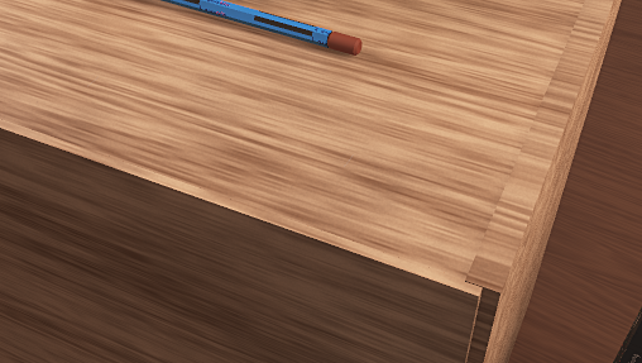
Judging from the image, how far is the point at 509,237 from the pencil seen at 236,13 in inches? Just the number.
6.1
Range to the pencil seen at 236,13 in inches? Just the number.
12.4
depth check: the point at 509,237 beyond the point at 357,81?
No
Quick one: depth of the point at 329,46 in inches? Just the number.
11.9
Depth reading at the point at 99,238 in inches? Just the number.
12.2
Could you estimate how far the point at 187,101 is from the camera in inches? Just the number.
11.3
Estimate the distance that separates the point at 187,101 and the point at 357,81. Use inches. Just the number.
2.6
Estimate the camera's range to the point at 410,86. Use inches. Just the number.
11.3
